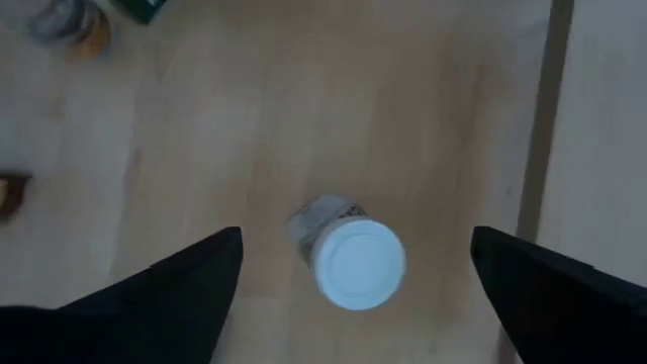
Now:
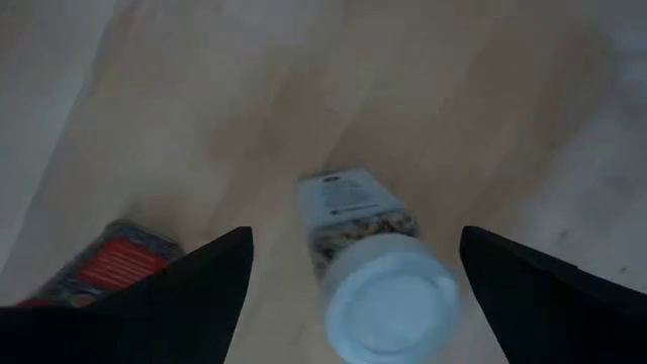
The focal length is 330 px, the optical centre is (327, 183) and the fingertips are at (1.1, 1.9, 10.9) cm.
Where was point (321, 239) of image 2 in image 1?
[305, 245]
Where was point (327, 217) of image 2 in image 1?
[305, 232]
